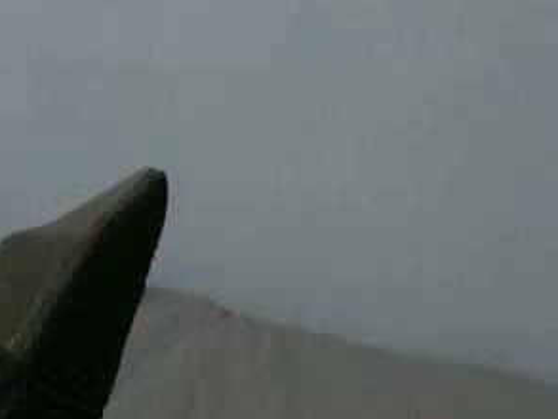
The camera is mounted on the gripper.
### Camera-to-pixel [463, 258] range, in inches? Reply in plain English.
From the viewpoint of this photo, pixel [463, 258] is 26.2 inches away.

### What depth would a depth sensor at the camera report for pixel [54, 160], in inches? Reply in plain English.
The distance from the camera to pixel [54, 160] is 31.5 inches.

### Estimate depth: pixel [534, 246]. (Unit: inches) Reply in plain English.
Judging by eye, pixel [534, 246] is 25.1 inches from the camera.

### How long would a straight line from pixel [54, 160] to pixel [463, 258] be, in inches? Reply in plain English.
The distance separating pixel [54, 160] and pixel [463, 258] is roughly 19.7 inches.

